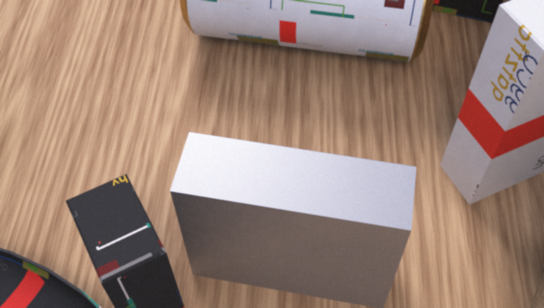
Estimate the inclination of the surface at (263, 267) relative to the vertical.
0°.
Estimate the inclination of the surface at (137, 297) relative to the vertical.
0°.
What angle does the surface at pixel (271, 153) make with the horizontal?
0°.
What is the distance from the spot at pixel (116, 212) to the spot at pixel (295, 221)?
60 mm.
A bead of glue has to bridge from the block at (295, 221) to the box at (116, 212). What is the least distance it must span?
11 mm.
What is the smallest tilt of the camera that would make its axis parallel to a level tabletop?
55°.
